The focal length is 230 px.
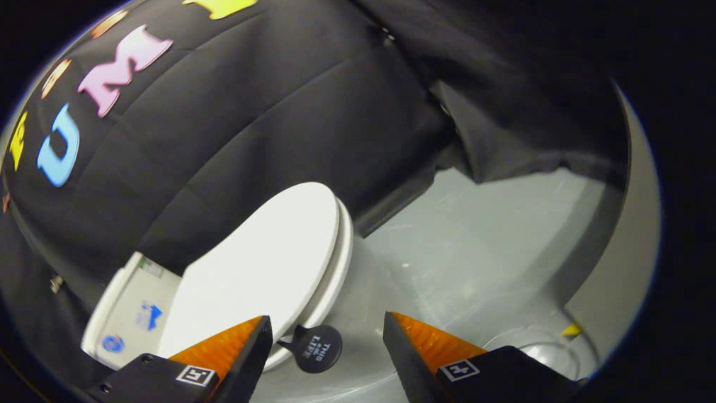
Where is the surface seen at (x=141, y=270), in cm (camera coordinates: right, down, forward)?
(-48.1, 16.5, 32.6)

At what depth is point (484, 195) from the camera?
0.687 metres

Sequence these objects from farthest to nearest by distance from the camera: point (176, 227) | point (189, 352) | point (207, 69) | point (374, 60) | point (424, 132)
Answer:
point (424, 132) > point (374, 60) > point (176, 227) > point (207, 69) > point (189, 352)

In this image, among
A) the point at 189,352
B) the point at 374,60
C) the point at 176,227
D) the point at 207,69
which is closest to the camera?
the point at 189,352

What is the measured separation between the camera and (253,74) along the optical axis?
20.95 inches

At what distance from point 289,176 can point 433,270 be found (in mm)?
522

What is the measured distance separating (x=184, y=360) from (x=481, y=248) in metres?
0.637

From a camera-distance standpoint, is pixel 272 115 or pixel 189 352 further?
pixel 272 115

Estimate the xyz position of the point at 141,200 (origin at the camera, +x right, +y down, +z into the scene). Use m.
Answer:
(-0.672, -0.030, 0.497)

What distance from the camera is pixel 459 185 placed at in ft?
2.621

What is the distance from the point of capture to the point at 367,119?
721mm

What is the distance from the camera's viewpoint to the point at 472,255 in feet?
1.780

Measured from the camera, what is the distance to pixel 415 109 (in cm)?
77.5

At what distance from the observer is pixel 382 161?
0.794m

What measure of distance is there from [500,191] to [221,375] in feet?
2.659

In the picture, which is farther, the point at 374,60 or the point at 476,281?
the point at 374,60

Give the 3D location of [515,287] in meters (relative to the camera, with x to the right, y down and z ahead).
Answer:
(0.370, 0.206, 0.406)

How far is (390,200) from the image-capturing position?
0.842 meters

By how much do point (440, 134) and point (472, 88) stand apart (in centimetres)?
28.7

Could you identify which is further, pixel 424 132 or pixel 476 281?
pixel 424 132

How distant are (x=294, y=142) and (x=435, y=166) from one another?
1.846 ft

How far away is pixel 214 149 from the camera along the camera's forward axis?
0.564 meters

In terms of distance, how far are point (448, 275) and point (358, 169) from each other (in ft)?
1.543
